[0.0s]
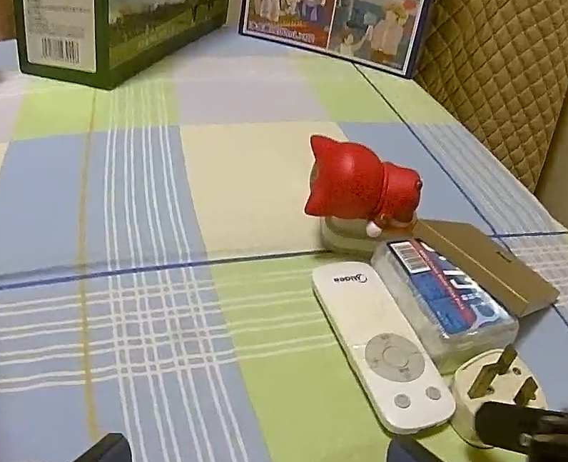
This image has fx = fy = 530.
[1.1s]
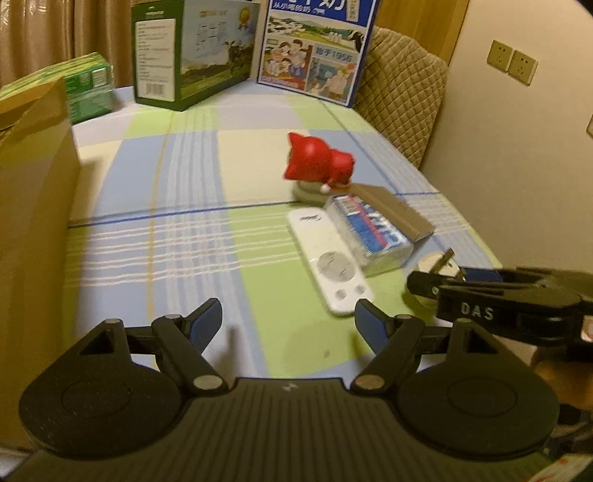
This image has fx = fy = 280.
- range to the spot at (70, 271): 18.7 cm
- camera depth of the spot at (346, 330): 20.2 cm
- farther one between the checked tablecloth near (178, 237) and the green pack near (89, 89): the green pack
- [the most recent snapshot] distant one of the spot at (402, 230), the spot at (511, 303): the spot at (402, 230)
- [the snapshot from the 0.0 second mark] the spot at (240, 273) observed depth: 31.6 cm
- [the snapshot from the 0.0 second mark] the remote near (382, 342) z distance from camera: 26.8 cm
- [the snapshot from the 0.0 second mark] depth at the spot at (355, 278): 30.6 cm
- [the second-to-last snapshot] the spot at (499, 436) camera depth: 19.0 cm
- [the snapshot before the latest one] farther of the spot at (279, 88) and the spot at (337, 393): the spot at (279, 88)
